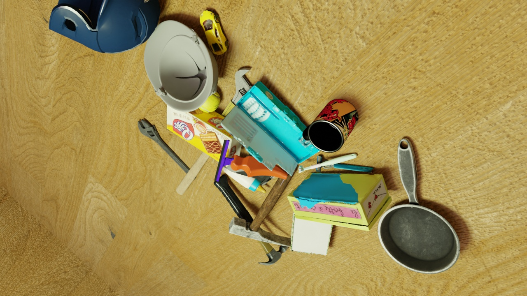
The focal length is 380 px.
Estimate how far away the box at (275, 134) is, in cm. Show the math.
Opposite edges: (239, 98), (302, 162)
Physical span: about 21.7 cm
Span in the image = sqrt((302 - 239)^2 + (162 - 98)^2) = 90 px
Depth = focal length * physical span / span in the image = 380 * 21.7 / 90 = 91.6 cm
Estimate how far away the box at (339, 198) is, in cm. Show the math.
Opposite edges: (287, 197), (391, 201)
Physical span: about 25.3 cm
Span in the image = sqrt((391 - 287)^2 + (201 - 197)^2) = 104 px
Depth = focal length * physical span / span in the image = 380 * 25.3 / 104 = 92.4 cm
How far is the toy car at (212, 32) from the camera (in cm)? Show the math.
Opposite edges: (205, 10), (222, 54)
Physical span: about 11.3 cm
Span in the image = sqrt((222 - 205)^2 + (54 - 10)^2) = 47 px
Depth = focal length * physical span / span in the image = 380 * 11.3 / 47 = 91.4 cm
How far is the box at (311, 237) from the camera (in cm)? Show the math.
Opposite edges: (291, 232), (330, 239)
Physical span: about 11.4 cm
Span in the image = sqrt((330 - 291)^2 + (239 - 232)^2) = 40 px
Depth = focal length * physical span / span in the image = 380 * 11.4 / 40 = 108.3 cm
